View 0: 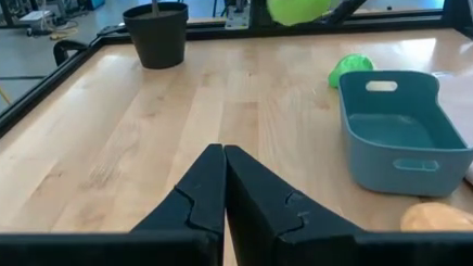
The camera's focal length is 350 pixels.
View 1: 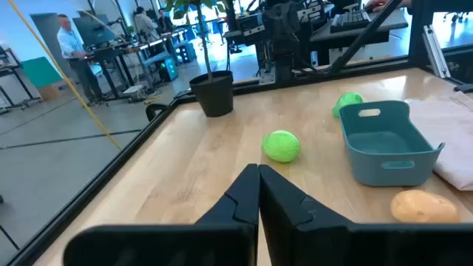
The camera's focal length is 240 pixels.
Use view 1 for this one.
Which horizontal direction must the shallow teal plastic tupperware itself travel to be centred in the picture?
Left
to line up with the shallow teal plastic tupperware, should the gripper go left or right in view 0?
Right
